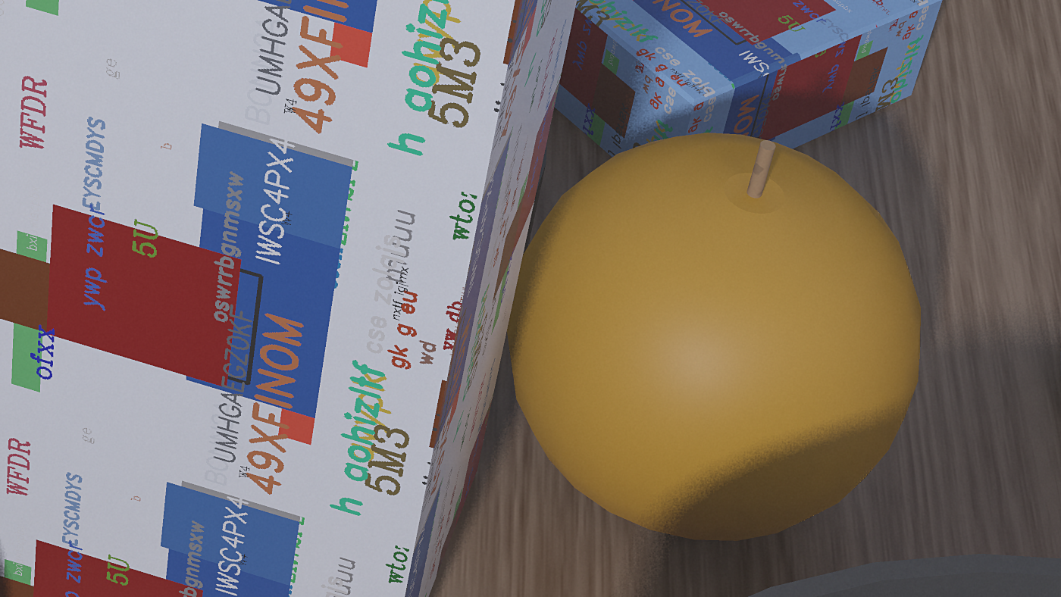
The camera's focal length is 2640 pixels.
Which is closer: pixel x=446, y=348, pixel x=850, y=175?
pixel x=446, y=348

Which one is deeper in the image, pixel x=220, y=592 or pixel x=276, y=174?
pixel x=220, y=592

Pixel x=730, y=473 is less than 20 in from camera, true? Answer yes or no.
yes

What's the distance to pixel x=487, y=245 from the camera position, in inches? A rough figure will do. Digits only.
15

What is the distance between the camera and pixel x=569, y=414, in inches? A rough figure will do. Digits only.
17

Can you measure pixel x=730, y=473 to pixel x=850, y=175, in inches? A rough figure will do. Digits only.
5

Distance of pixel x=276, y=174 relative to pixel x=569, y=414, in inches? A rough figure will do. Digits only.
4

